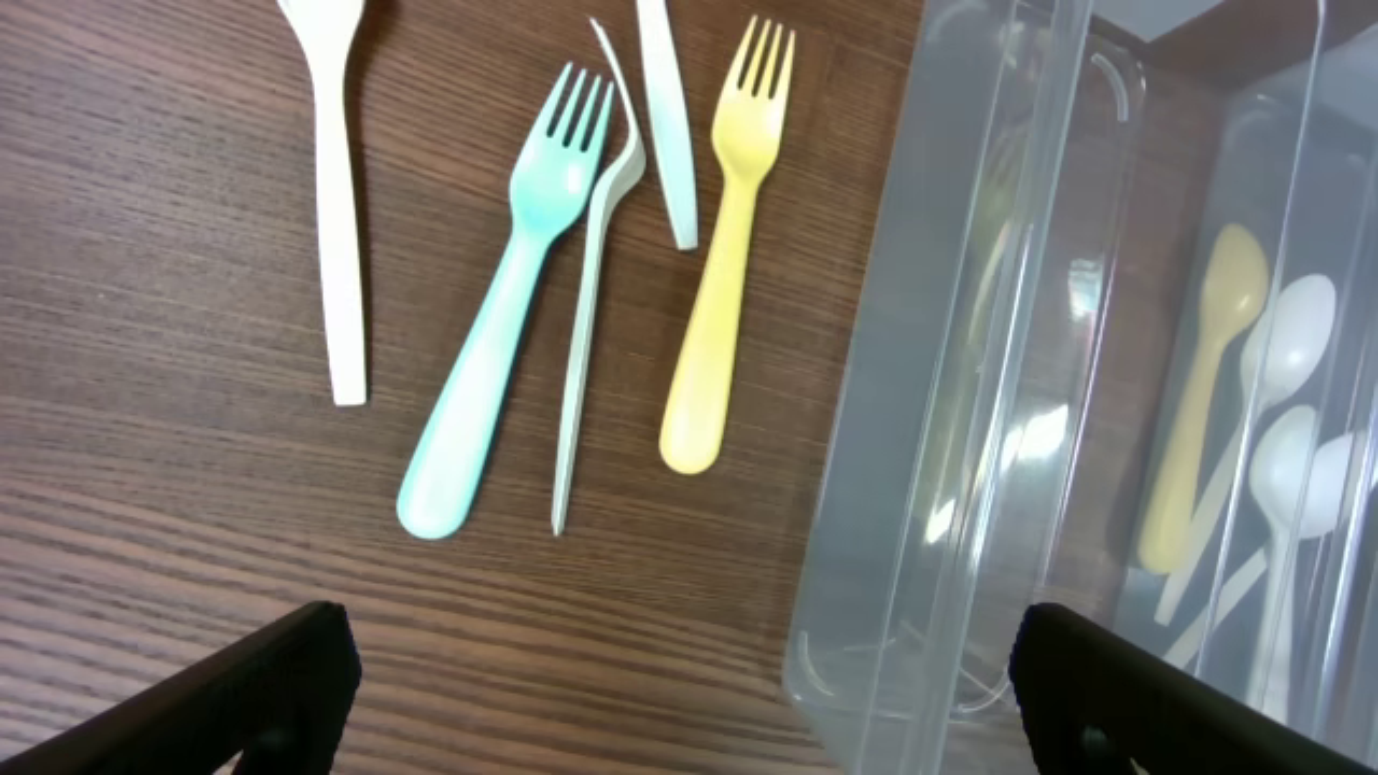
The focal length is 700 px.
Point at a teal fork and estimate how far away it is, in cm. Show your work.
Location: (556, 162)
Edges: (425, 537), (579, 103)
Span in pixels = sqrt((579 - 425)**2 + (537 - 103)**2) = 461 px
Physical span ~ 15.3 cm
Distance = focal length * physical span / span in pixels = 700 * 15.3 / 461 = 23.2 cm
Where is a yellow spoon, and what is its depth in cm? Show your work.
Location: (1236, 270)
Edges: (1153, 572), (1250, 232)
Span in pixels = sqrt((1250 - 1153)**2 + (572 - 232)**2) = 354 px
Physical span ~ 16.1 cm
Distance = focal length * physical span / span in pixels = 700 * 16.1 / 354 = 31.8 cm
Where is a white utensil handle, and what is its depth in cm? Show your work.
Location: (336, 218)
Edges: (326, 74), (350, 405)
Span in pixels = sqrt((350 - 326)**2 + (405 - 74)**2) = 332 px
Physical span ~ 10.2 cm
Distance = focal length * physical span / span in pixels = 700 * 10.2 / 332 = 21.5 cm
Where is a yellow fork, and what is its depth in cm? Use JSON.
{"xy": [748, 121], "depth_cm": 24.9}
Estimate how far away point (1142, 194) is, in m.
0.303
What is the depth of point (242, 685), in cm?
7.2
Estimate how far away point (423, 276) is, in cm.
22.5
